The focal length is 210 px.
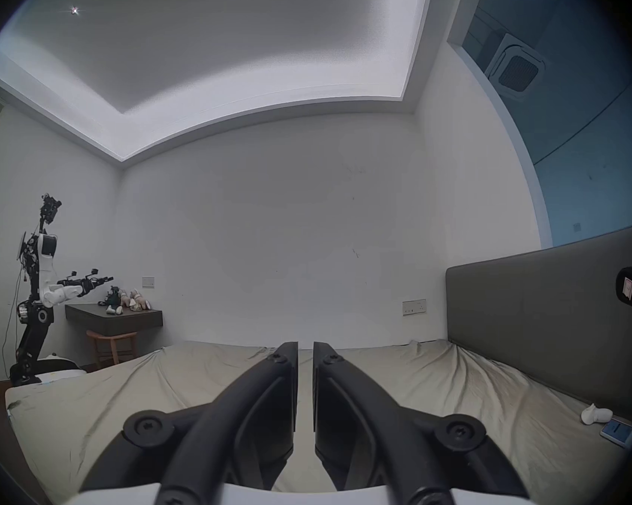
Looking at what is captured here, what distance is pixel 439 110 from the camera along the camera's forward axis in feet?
3.729

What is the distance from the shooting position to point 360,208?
4.854 ft

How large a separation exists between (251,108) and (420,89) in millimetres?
1441

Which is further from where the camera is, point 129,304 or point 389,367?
point 129,304

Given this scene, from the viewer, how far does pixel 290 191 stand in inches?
60.76

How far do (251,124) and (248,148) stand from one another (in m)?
0.273

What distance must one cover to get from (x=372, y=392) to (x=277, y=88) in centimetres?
204.7

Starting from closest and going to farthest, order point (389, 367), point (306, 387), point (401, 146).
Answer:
point (306, 387)
point (389, 367)
point (401, 146)

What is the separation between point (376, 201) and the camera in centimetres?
147.6

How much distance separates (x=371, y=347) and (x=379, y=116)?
187.6 centimetres

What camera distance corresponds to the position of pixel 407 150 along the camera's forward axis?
4.973 feet

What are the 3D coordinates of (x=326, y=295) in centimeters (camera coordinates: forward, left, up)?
(141.8, -6.9, -29.1)

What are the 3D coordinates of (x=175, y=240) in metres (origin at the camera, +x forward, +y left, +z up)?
(1.578, 1.211, 0.105)

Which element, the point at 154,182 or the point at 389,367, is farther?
the point at 154,182

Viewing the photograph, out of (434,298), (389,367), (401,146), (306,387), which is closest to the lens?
(306,387)

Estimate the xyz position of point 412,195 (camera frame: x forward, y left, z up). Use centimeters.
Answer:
(146.0, -72.6, 42.8)

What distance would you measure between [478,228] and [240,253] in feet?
5.205

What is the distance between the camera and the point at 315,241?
1475 millimetres

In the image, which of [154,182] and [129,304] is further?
[154,182]

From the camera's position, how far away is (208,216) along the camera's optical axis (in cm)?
157.7

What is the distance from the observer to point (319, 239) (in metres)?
1.474

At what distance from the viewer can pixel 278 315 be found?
1425 mm

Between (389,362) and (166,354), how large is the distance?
1.376 m
